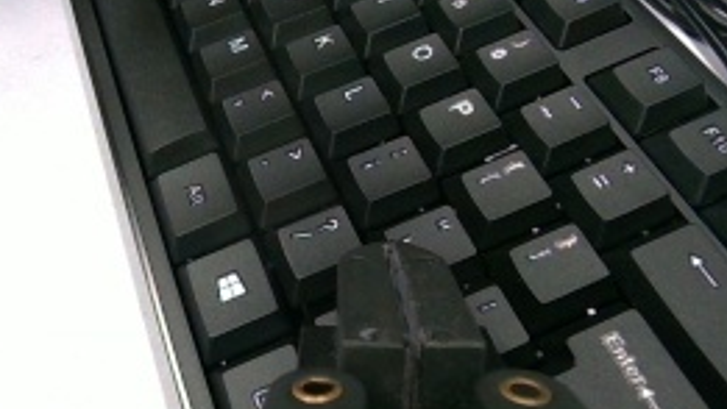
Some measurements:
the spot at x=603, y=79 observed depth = 5.4 inches
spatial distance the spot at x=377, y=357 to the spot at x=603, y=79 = 3.7 inches
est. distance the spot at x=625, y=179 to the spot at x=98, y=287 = 4.5 inches
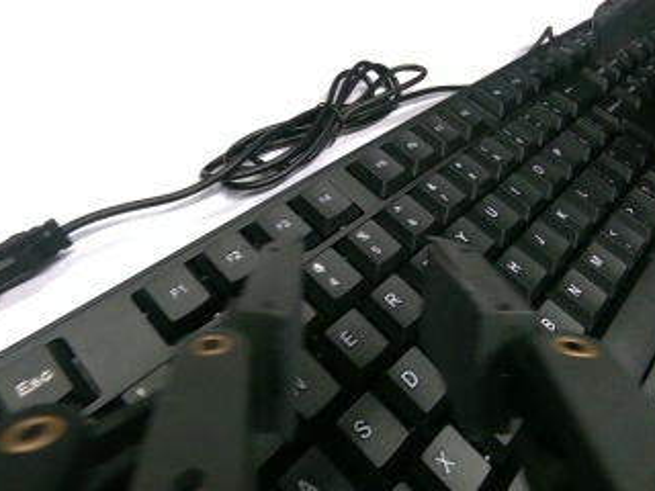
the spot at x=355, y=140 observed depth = 8.1 inches
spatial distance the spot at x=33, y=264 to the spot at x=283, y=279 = 3.8 inches
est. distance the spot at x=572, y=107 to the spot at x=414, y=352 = 6.5 inches
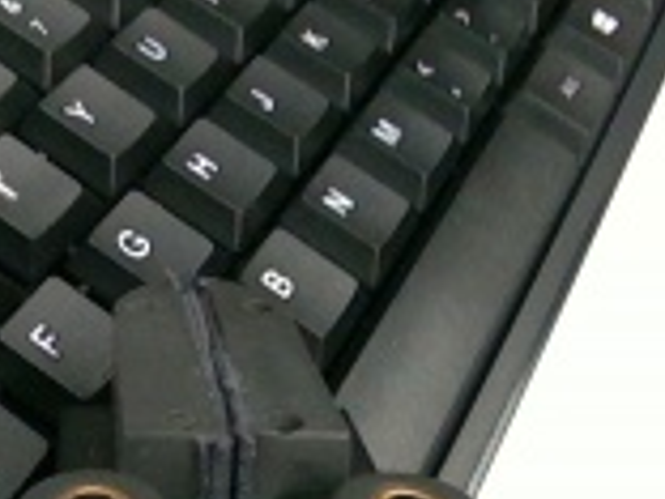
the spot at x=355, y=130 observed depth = 6.1 inches
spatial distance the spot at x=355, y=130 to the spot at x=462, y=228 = 0.9 inches
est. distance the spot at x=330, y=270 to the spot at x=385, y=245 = 0.5 inches
